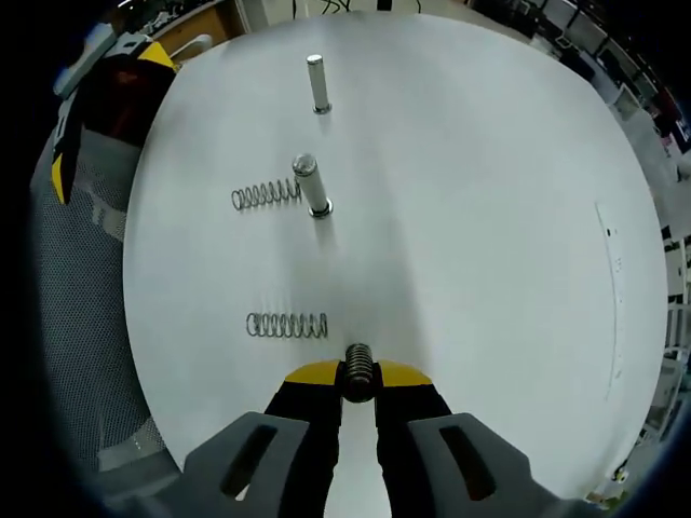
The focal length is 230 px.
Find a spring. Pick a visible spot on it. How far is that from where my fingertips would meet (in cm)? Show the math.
Where the fingertips would meet: at (361, 368), depth ≈ 12.5 cm
Spring: at (357, 366), depth ≈ 10.6 cm
Forward = object depth − fingertip depth = 10.6 − 12.5 = -1.9 cm
Right of the fingertips ≈ -0.2 cm
Down from the fingertips ≈ -1.1 cm
Total distance = √(forward² + right² + down²) = √((-1.9)² + (-0.2)² + (-1.1)²) = 2.2 cm
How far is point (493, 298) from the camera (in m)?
0.14
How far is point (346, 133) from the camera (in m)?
0.17
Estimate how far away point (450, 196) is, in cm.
15.7
